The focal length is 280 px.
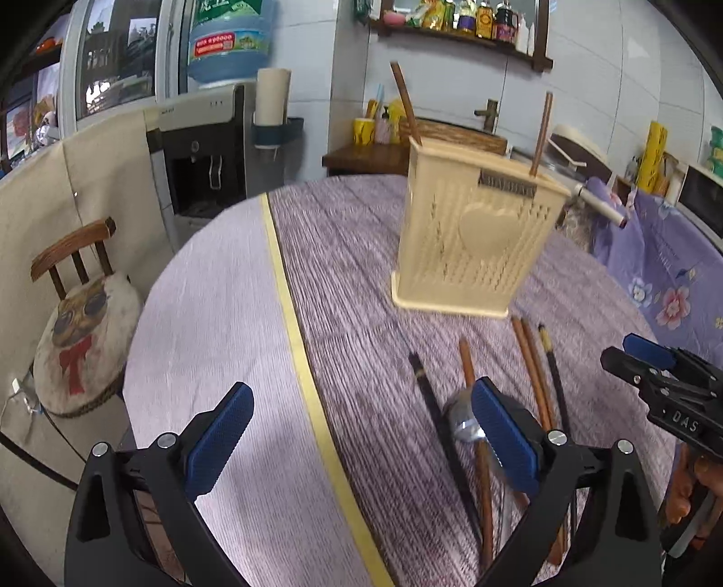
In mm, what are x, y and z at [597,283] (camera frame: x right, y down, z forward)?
(428, -36, 370)

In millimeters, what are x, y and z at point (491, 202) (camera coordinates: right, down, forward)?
(102, -80, 192)

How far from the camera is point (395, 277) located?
0.996ft

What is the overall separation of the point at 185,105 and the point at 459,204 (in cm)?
79.0

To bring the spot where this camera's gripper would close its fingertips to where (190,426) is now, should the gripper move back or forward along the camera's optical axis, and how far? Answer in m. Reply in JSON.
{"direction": "back", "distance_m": 0.058}

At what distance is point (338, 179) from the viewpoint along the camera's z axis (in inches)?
22.19

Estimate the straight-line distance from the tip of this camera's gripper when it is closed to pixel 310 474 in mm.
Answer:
84

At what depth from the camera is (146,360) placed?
0.633 feet

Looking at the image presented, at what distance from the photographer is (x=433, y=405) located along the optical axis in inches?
7.70

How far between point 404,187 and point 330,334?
440 millimetres

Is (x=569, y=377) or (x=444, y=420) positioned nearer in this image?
(x=444, y=420)

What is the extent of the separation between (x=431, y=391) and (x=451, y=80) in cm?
122.4

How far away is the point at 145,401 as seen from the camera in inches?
6.49

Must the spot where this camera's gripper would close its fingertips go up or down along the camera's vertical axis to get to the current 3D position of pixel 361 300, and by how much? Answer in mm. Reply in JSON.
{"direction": "up", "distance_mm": 37}

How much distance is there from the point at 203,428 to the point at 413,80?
51.04 inches

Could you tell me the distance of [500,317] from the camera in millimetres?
276

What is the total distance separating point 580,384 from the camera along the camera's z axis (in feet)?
0.697

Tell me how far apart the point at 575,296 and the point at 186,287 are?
0.522 m

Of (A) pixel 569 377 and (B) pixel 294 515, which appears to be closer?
(B) pixel 294 515

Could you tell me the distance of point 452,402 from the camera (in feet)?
0.655

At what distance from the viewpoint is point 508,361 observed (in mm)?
234

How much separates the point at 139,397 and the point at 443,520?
9.75 inches

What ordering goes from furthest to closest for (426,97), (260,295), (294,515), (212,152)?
(426,97), (212,152), (260,295), (294,515)

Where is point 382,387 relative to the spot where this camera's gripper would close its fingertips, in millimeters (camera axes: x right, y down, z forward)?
(15, 30, 76)

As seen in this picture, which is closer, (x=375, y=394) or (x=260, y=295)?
(x=375, y=394)

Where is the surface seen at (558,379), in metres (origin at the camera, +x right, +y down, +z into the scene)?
(0.193, 0.075, 0.215)

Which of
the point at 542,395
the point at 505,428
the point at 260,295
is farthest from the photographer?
the point at 260,295
